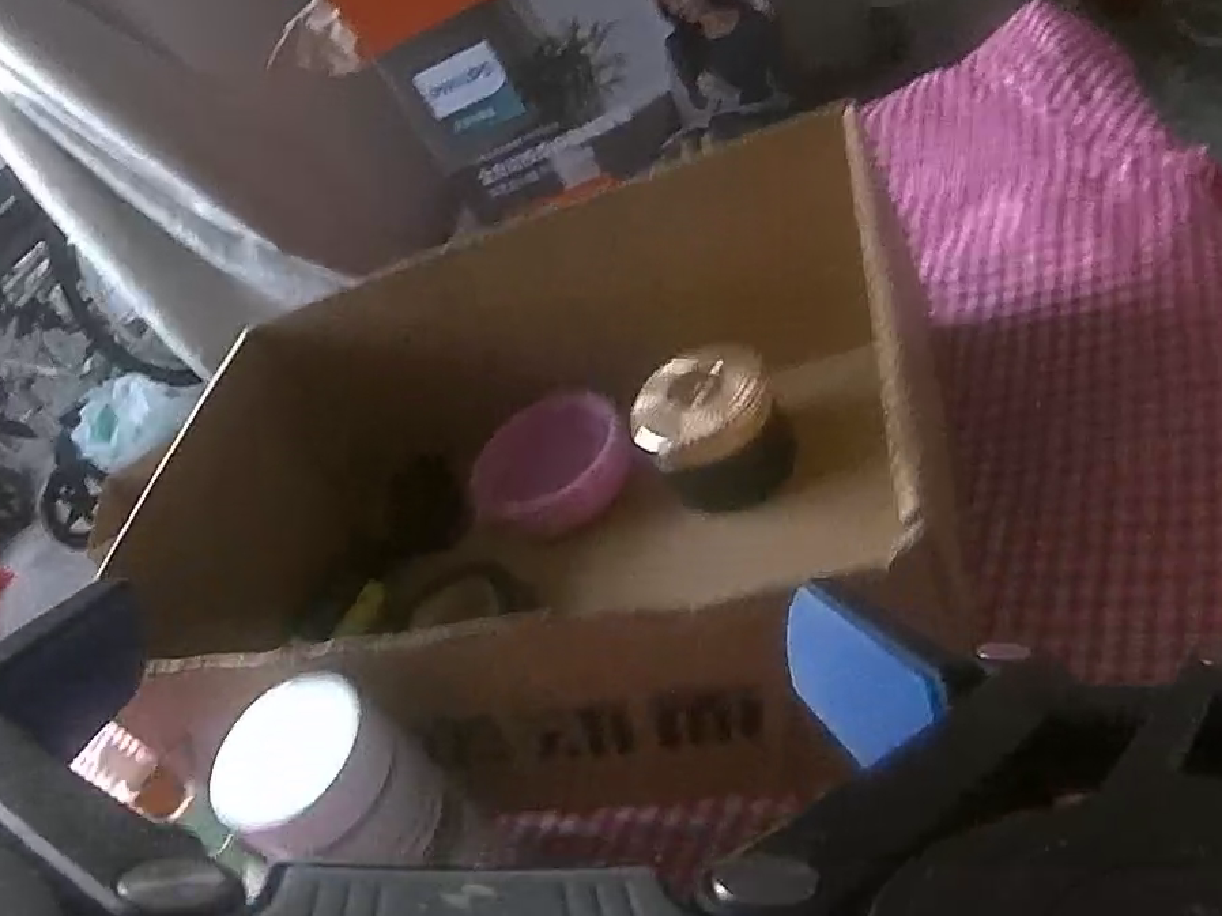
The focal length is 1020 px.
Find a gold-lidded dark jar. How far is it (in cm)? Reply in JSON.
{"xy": [715, 419], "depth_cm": 34.4}
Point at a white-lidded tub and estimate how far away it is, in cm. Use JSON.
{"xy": [295, 761], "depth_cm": 23.5}
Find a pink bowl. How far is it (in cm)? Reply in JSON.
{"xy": [551, 462], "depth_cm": 41.9}
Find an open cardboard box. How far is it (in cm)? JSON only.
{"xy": [885, 289], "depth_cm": 25.0}
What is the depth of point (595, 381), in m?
0.433
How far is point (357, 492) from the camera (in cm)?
48.4
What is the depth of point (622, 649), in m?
0.220
